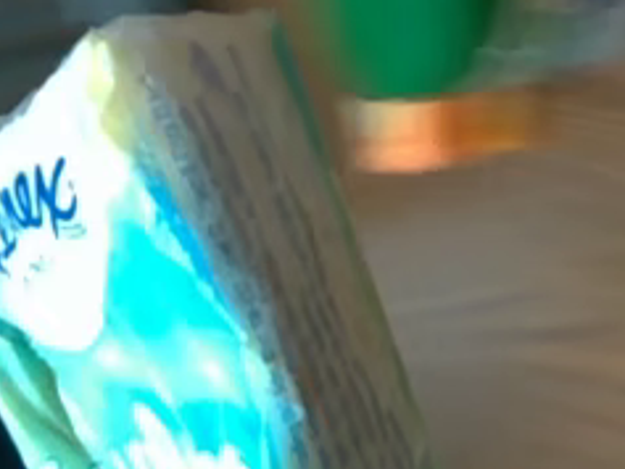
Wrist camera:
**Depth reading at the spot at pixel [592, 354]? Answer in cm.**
Estimated at 31.0 cm.

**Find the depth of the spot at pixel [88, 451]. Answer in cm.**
I'd say 10.5 cm.

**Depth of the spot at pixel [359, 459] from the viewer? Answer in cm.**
It's roughly 9.1 cm from the lens.

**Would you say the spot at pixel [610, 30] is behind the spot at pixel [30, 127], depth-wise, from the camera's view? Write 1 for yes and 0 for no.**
1

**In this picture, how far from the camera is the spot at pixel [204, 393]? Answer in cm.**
I'd say 8.8 cm.

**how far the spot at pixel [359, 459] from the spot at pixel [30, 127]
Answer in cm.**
It comes to 4.9 cm.

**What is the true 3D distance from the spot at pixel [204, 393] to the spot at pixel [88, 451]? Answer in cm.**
They're about 2.5 cm apart.

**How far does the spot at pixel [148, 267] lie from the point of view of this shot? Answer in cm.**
It's about 8.5 cm away.

